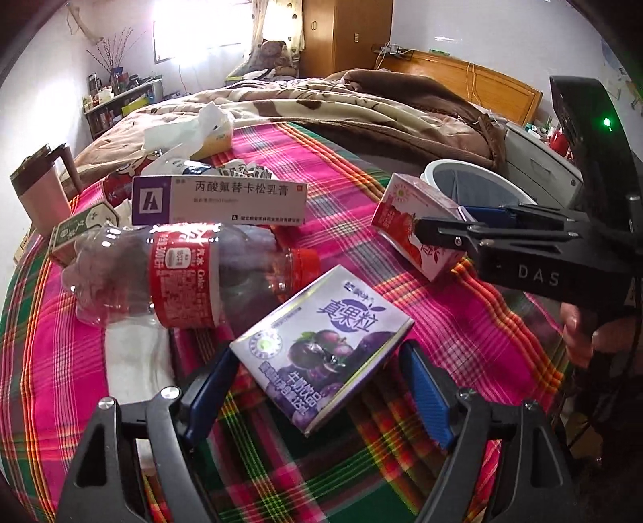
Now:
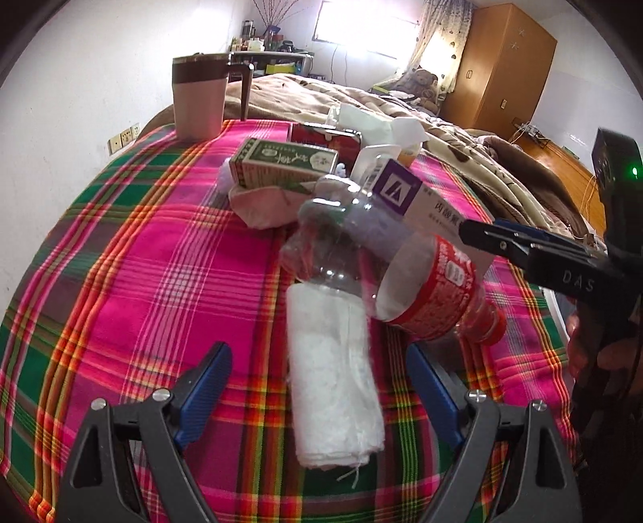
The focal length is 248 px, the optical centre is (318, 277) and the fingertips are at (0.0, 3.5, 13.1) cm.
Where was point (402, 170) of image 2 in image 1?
[149, 180]
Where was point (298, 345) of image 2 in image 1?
[109, 378]
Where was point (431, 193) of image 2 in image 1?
[185, 180]
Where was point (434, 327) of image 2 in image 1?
[195, 317]
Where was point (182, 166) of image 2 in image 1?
[47, 264]
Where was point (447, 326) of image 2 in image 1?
[203, 310]
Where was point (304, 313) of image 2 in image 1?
[109, 351]
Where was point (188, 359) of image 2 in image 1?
[81, 417]
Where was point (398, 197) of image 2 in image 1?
[156, 205]
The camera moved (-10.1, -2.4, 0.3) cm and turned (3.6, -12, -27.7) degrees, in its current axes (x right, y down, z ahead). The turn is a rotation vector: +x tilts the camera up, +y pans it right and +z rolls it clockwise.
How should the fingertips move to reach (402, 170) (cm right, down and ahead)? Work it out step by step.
Same point in image 1: (149, 180)
Lens distortion: too large to triangulate
Estimated depth ≈ 14.9 cm
Right of the camera ≈ 5.7 cm
Down from the camera ≈ -7.2 cm
Offset = (right, down, depth) - fingertips = (5.7, -7.2, 14.9) - (0.0, 3.5, 13.1) = (5.7, -10.7, 1.8) cm
Between the fingers? no
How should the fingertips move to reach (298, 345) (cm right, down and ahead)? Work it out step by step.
Same point in image 1: (109, 378)
Lens distortion: too large to triangulate
Estimated depth ≈ 11.2 cm
Right of the camera = (x - centre x) · depth / focal length = (298 - 318) · 11.2 / 248 = -0.9 cm
Down from the camera = (y - centre y) · depth / focal length = (345 - 277) · 11.2 / 248 = 3.1 cm
Offset = (right, down, depth) - fingertips = (-0.9, 3.1, 11.2) - (0.0, 3.5, 13.1) = (-0.9, -0.4, -1.9) cm
Between the fingers? yes
